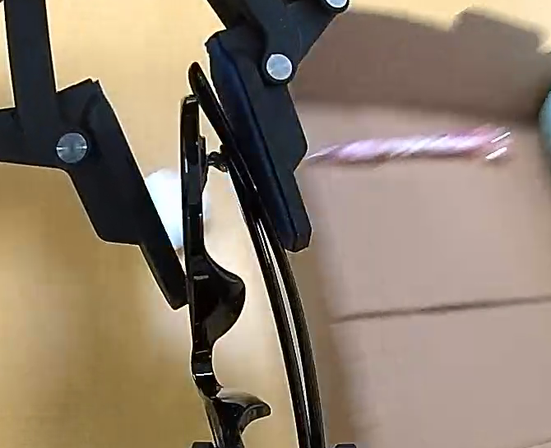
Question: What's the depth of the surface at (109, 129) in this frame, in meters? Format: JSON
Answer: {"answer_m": 0.111}

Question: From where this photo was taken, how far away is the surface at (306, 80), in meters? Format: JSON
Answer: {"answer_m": 0.355}

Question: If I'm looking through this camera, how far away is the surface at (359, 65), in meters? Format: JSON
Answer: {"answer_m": 0.352}

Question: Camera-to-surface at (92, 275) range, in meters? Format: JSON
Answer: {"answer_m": 0.256}

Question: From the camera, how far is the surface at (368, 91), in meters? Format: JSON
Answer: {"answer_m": 0.369}

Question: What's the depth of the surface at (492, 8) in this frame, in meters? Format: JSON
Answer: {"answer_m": 0.555}

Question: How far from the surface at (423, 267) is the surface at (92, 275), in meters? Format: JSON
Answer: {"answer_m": 0.188}

